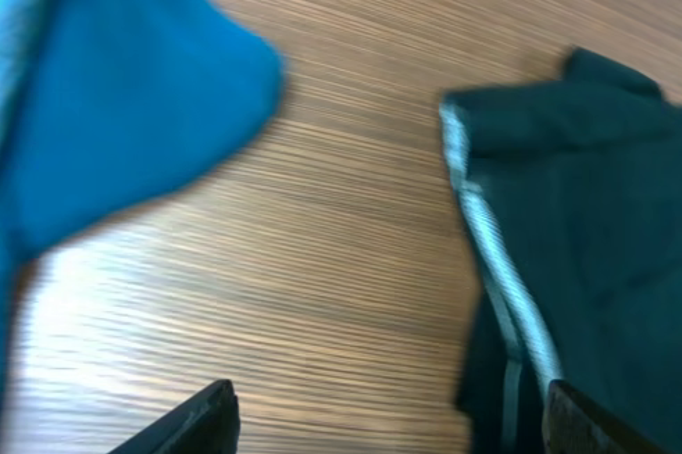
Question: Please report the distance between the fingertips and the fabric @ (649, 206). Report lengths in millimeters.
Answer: About 229 mm

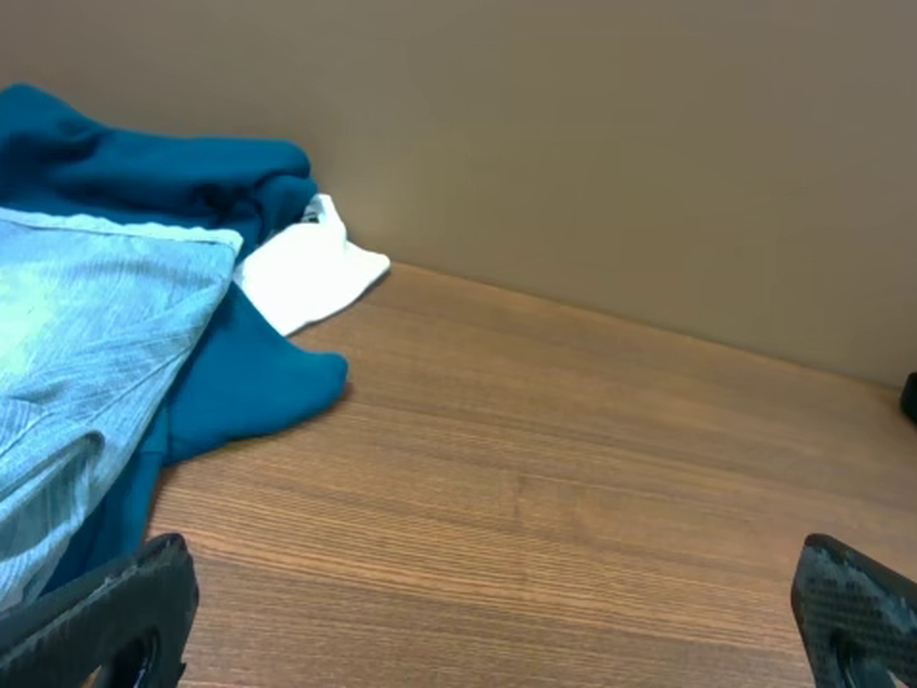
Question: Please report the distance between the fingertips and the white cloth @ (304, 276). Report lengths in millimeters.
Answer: About 440 mm

